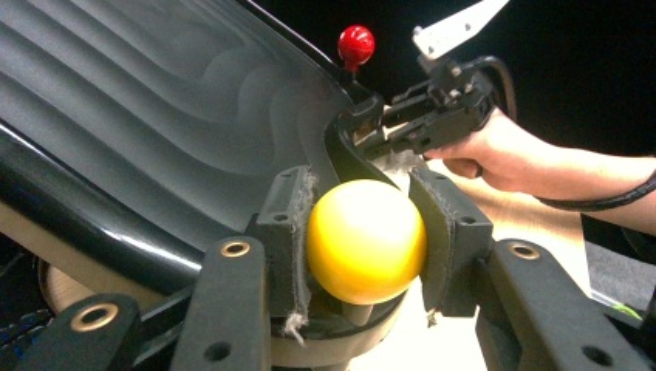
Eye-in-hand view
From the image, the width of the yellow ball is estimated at 31 millimeters.
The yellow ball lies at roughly 86 millimeters from the camera.
